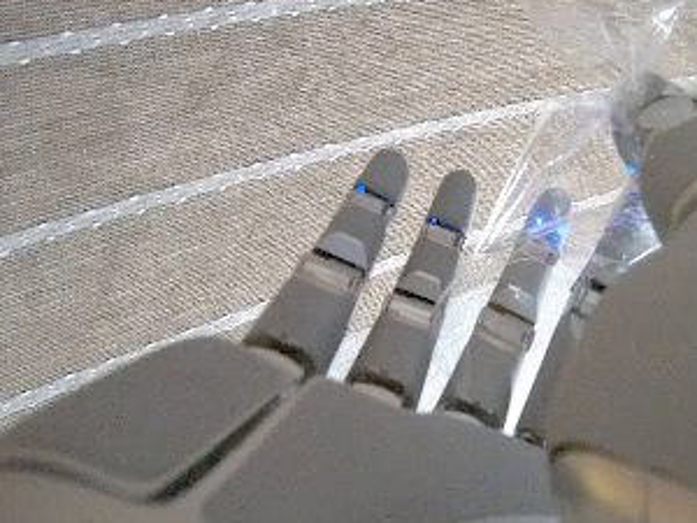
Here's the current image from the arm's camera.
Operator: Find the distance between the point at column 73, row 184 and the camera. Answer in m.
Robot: 0.432 metres from the camera.
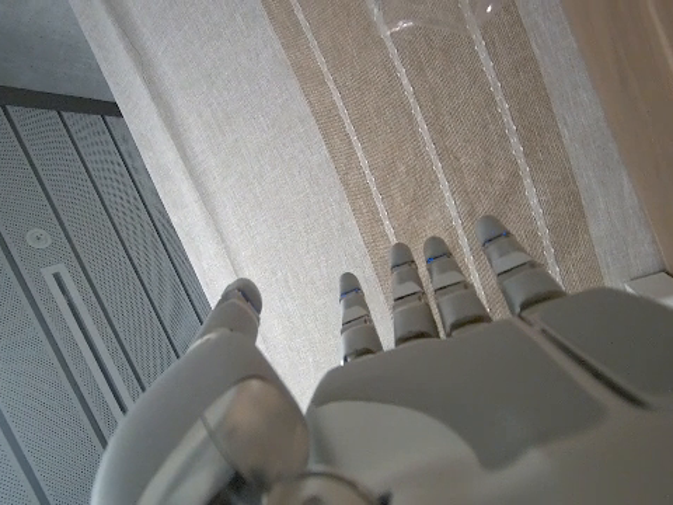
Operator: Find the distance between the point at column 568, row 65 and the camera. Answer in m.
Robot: 0.440 metres from the camera.
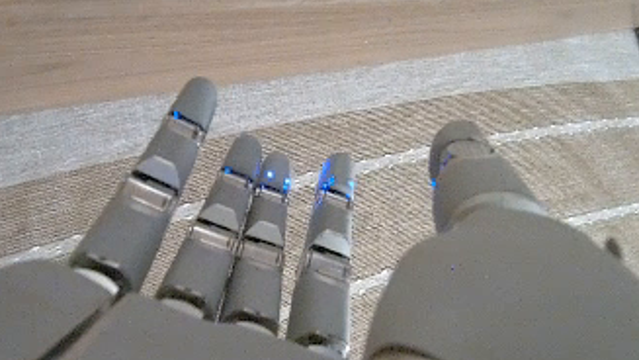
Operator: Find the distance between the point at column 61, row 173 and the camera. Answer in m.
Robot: 0.307 metres from the camera.
